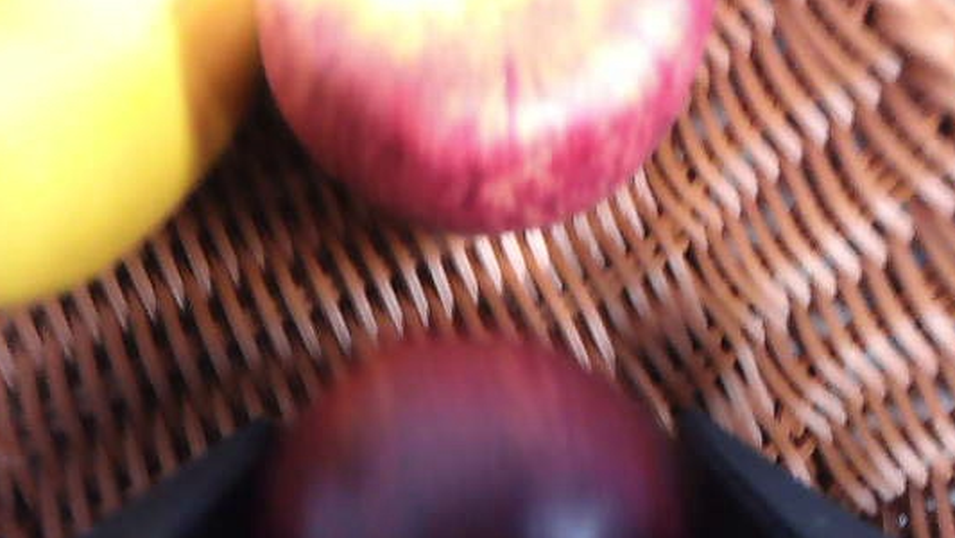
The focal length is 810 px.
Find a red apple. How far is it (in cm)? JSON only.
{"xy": [484, 9], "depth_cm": 10.3}
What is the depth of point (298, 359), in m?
0.151
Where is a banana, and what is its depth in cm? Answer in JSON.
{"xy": [74, 115], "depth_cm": 10.5}
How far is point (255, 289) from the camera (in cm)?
15.4
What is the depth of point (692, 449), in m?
0.112
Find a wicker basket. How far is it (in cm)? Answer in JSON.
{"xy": [825, 223], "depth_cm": 13.7}
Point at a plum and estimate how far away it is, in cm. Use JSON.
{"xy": [475, 511], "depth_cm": 8.5}
